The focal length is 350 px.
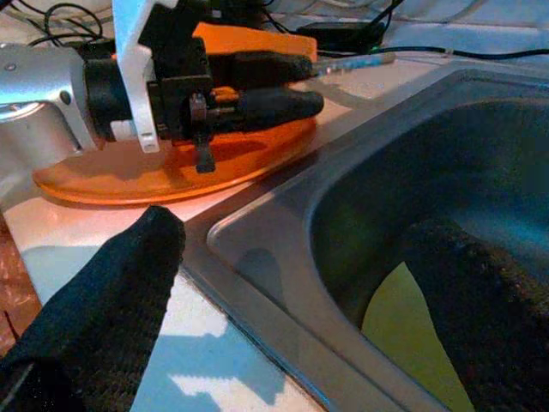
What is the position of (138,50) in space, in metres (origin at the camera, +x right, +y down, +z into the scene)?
(-0.069, -0.076, 0.172)

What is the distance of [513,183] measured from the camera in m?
0.39

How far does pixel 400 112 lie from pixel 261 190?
0.18 metres

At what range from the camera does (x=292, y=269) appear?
0.626 feet

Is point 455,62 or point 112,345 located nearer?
point 112,345

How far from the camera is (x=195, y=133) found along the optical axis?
0.671 ft

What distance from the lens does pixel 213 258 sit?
0.658 feet

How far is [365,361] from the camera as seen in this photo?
14.4 centimetres

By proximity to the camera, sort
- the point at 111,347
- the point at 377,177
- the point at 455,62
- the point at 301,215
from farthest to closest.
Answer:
the point at 455,62
the point at 377,177
the point at 301,215
the point at 111,347

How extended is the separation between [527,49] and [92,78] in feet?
1.57

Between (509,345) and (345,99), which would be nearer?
(509,345)

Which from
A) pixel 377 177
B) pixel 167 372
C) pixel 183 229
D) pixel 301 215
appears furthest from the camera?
pixel 377 177

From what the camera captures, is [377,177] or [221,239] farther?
[377,177]

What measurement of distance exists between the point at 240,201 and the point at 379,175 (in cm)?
13.7

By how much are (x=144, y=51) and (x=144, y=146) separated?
5.2cm

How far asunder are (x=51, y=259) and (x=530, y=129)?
447 mm

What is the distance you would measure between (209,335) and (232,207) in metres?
0.10

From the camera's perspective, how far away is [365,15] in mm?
535

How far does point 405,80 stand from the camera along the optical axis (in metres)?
0.42

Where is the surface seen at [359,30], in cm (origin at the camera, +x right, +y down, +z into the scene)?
(12.7, -25.7, 51.4)

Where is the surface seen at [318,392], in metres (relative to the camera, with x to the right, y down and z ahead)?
(0.017, 0.075, 0.135)

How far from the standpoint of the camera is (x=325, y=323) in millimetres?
161

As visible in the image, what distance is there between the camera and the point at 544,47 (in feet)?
1.32
